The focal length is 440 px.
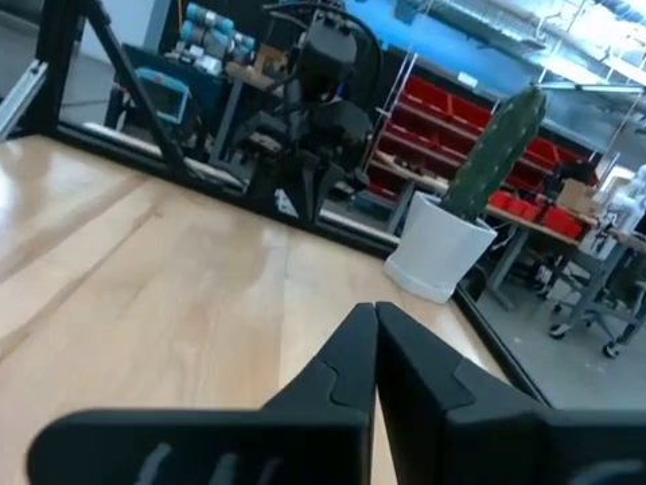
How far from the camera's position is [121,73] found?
2.190ft

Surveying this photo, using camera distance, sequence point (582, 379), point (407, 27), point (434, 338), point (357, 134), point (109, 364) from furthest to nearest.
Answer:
point (407, 27) → point (582, 379) → point (357, 134) → point (109, 364) → point (434, 338)

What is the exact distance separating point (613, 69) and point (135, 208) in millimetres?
5818

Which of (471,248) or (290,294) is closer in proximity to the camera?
(290,294)

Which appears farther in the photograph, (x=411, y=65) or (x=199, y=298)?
(x=411, y=65)

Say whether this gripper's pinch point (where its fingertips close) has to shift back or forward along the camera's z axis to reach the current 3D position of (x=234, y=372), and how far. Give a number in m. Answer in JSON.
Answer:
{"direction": "forward", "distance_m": 0.256}

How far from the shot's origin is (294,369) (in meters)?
0.40

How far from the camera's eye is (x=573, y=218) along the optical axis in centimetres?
353.7

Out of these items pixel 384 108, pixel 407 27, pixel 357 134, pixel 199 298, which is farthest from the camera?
pixel 407 27

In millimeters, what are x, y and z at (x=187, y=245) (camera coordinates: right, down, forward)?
(-167, 4, 541)

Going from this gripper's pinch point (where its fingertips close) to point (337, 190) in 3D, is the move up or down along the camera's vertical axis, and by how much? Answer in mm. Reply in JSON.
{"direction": "up", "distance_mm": 88}

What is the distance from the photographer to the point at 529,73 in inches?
199.25

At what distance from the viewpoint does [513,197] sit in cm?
346.8

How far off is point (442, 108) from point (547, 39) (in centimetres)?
164.1

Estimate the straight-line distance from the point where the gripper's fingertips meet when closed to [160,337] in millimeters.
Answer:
305

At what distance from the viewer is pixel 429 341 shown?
81mm

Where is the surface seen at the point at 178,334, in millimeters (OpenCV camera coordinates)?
(-126, 80, 381)

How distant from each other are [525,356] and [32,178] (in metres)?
3.06

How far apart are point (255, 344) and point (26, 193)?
32.9cm

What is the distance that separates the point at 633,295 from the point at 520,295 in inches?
36.35

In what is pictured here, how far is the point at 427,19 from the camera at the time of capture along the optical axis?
4.93 m

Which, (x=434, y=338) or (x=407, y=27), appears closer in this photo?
(x=434, y=338)

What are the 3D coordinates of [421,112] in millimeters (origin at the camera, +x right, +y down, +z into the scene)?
(1021, -1339, 4505)

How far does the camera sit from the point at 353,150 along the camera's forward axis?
0.53 meters

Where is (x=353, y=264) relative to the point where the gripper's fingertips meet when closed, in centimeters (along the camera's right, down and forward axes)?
(3.8, 1.7, 60.3)

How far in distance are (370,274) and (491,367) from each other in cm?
23.0

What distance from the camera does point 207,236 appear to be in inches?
23.21
